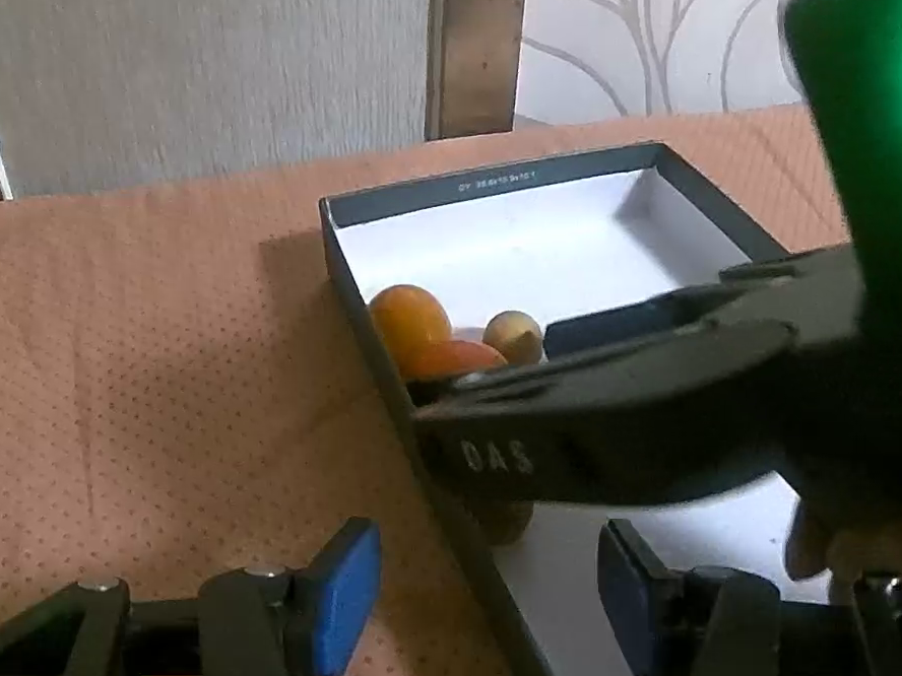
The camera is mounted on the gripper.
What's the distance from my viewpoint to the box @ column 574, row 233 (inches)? 14.3 inches
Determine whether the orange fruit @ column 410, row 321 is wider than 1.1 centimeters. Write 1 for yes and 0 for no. 1
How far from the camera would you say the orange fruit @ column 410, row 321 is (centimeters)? 27.4 centimeters
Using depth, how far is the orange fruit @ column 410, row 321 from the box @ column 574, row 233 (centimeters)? 12.3 centimeters
